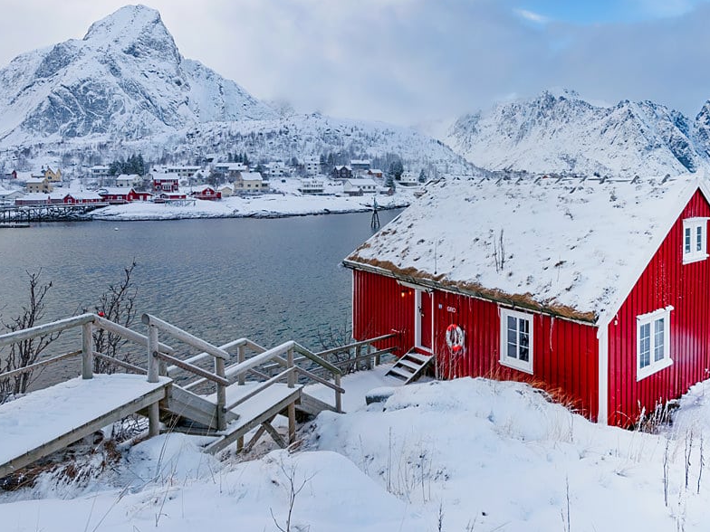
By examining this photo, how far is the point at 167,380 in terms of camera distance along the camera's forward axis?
8.62 metres

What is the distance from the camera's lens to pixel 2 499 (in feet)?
21.3

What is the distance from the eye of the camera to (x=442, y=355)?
582 inches

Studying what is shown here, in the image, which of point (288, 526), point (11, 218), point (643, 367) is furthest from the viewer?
point (11, 218)

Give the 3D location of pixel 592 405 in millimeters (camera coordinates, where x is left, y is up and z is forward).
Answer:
(-4970, -2930, 10792)

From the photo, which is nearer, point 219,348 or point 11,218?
point 219,348

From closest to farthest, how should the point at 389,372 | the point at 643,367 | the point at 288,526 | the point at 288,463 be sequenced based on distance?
the point at 288,526
the point at 288,463
the point at 643,367
the point at 389,372

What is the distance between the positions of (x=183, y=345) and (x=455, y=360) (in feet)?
57.0

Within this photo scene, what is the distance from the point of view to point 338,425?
30.7ft

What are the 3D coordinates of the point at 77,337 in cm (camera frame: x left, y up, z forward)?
(1090, -275, 2629)

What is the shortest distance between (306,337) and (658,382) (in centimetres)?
1515

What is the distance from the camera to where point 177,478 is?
6.64 m

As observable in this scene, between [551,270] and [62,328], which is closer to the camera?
[62,328]

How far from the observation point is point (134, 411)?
812 cm

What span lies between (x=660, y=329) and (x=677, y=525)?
8867 millimetres

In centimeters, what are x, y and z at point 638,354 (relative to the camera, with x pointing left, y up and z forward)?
(-651, -208, 1155)

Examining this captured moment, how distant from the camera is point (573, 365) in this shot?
11.2 metres

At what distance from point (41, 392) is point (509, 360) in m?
8.76

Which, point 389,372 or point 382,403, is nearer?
point 382,403

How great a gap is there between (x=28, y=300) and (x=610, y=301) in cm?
3410

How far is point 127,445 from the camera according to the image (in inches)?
302

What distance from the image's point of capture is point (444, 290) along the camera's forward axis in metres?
14.2

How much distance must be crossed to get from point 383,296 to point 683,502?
12473 mm
